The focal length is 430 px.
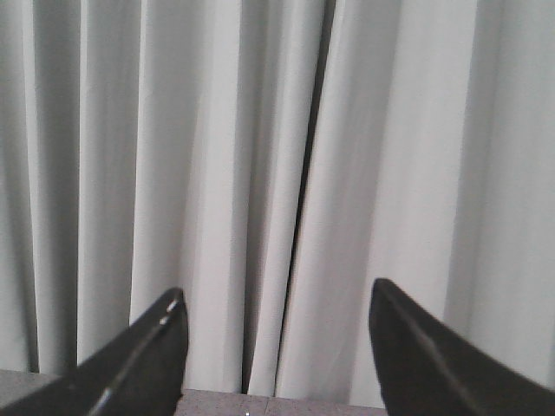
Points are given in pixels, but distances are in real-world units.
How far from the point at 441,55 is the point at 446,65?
0.61 inches

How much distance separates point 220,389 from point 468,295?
412 millimetres

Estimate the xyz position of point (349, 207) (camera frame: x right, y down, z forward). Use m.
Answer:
(0.113, 0.014, 0.641)

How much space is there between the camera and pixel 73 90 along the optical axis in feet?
2.24

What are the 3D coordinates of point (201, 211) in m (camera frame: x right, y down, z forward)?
(-0.113, 0.022, 0.662)

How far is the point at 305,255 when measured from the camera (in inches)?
24.99

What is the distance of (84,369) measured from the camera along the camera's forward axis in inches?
2.97

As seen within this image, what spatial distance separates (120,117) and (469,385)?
679mm

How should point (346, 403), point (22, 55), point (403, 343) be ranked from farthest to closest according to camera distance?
point (346, 403) → point (22, 55) → point (403, 343)

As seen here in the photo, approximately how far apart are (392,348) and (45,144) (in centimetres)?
69.0

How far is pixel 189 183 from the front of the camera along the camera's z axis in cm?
68.4

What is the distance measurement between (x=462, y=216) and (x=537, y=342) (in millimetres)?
221

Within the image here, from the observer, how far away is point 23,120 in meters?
0.68

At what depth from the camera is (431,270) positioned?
626 millimetres

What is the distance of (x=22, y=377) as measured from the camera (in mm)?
681

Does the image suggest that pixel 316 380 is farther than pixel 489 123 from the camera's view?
Yes

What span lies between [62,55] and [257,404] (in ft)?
2.01

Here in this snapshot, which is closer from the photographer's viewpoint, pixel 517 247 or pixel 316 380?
pixel 517 247

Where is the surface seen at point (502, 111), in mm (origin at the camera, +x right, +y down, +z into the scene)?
(319, -121, 604)

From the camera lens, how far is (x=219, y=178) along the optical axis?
2.068 feet

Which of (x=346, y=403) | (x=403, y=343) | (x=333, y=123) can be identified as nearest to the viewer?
(x=403, y=343)

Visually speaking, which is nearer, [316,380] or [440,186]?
[440,186]

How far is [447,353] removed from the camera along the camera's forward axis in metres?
0.08
